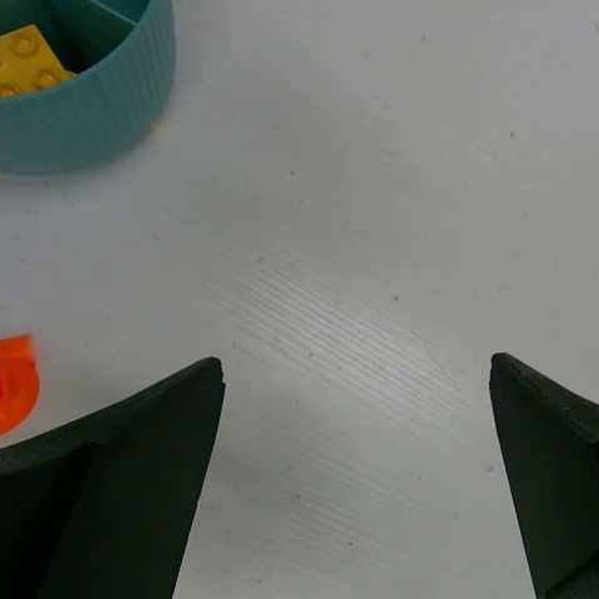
<question>Is the gripper to the left or right of the orange lego at (5, 386) in the image?</question>
<answer>right</answer>
<question>Seen in this image, does the gripper lie left or right of the yellow brick at (14, 63)?</question>
<answer>right</answer>
<question>To land on the yellow brick at (14, 63), should the orange lego at (5, 386) move up or down on screen?</question>
<answer>up</answer>
<question>Down or up in the picture: which way must the round teal dish at (69, 125) go to end up at the orange lego at (5, 386)?</question>
<answer>down</answer>
<question>To keep away from the round teal dish at (69, 125), should the gripper head left or head right?</question>
<answer>right</answer>
